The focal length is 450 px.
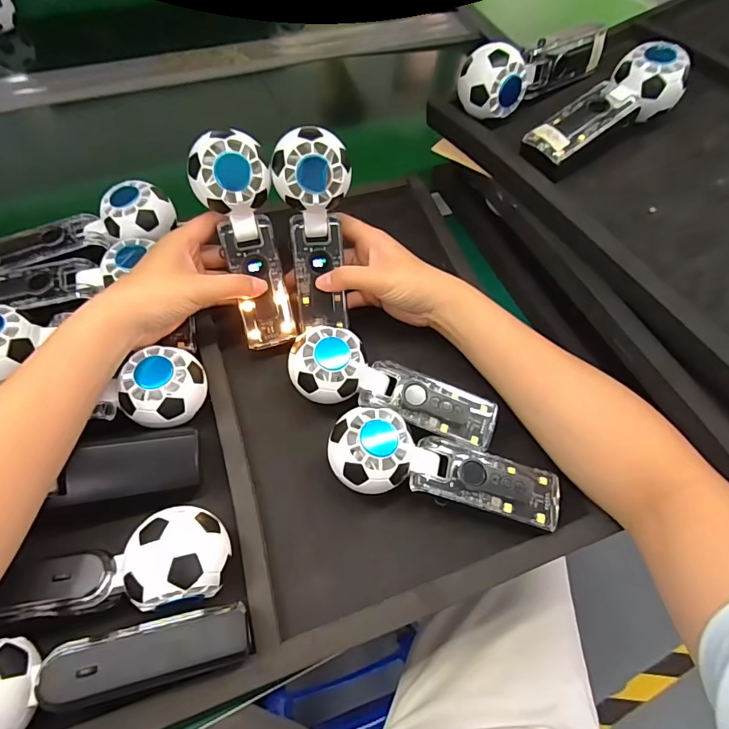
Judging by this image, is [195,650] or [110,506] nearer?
[195,650]

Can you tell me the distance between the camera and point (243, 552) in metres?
0.320

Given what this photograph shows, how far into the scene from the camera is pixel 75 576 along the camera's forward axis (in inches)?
10.68

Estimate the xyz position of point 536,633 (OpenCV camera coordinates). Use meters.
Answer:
(0.186, 0.291, 0.490)

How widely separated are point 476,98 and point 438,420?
0.315 metres

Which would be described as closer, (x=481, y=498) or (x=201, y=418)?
(x=481, y=498)

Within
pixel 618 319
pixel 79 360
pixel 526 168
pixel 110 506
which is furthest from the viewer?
pixel 526 168

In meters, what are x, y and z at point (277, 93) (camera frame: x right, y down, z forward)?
(-0.134, -0.417, 0.695)

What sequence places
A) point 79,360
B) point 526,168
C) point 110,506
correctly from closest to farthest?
1. point 79,360
2. point 110,506
3. point 526,168

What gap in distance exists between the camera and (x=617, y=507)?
1.061 feet

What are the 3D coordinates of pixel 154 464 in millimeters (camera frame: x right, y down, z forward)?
(-152, 72, 328)

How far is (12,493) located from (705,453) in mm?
435

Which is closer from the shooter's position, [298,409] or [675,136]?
[298,409]

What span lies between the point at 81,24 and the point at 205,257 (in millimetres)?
981

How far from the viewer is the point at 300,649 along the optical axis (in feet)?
0.955

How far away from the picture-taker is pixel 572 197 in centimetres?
40.3

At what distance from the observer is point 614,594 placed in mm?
523

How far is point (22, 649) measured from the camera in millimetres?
252

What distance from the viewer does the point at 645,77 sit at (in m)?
0.412

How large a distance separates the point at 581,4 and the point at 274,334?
111.5 cm

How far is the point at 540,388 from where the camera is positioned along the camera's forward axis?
1.137 ft

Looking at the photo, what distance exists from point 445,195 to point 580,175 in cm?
17.2

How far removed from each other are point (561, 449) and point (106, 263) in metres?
0.408
